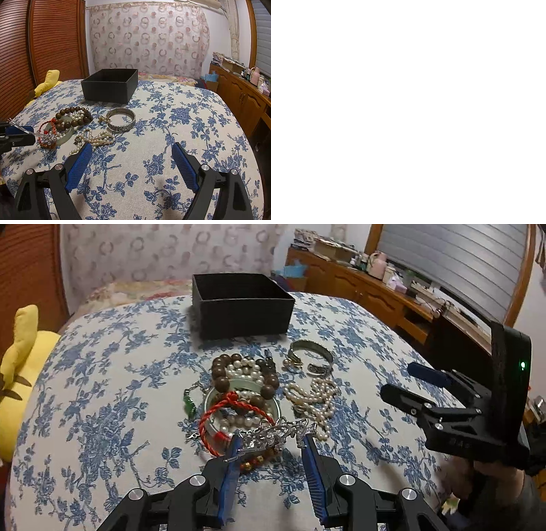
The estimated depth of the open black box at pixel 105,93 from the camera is 27.2 centimeters.
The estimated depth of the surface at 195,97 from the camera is 31.3 centimeters.
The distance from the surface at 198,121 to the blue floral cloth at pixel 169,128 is 7.2 centimeters.
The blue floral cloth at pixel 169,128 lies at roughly 20.7 centimeters from the camera.
